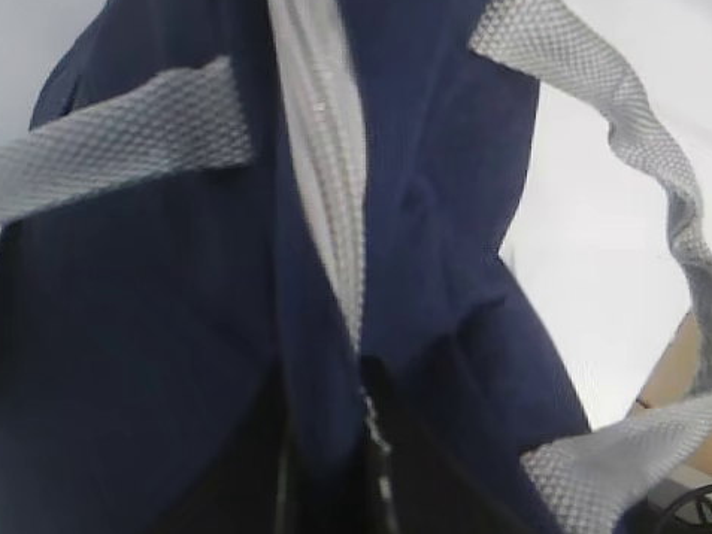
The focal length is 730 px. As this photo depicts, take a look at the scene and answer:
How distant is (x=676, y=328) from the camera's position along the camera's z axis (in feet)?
1.373

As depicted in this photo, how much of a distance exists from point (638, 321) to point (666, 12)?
187 millimetres

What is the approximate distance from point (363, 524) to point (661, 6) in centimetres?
44.0

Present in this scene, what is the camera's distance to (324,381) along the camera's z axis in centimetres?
9.6

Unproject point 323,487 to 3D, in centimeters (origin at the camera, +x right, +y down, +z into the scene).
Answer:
(-0.4, 2.7, 9.3)

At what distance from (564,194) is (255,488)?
1.143 ft

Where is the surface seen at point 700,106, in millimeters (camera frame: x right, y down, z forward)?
(201, -95, 441)

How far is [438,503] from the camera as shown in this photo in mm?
79

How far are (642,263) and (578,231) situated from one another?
42mm

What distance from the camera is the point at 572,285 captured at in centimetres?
39.4

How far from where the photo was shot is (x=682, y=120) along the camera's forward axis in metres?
0.435

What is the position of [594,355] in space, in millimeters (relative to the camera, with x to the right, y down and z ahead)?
(123, 45, 393)

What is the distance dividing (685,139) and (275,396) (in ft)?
1.307

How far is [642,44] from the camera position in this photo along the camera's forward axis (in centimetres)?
43.3

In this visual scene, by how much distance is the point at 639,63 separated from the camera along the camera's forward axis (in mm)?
429

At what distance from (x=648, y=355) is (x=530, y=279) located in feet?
0.258

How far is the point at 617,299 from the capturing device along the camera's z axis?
40.3cm

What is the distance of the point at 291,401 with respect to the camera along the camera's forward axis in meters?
0.097
